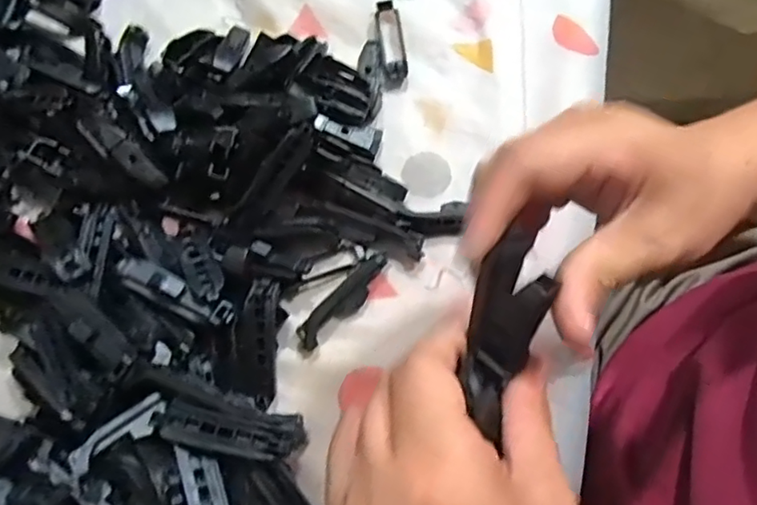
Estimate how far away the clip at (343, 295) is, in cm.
35.9
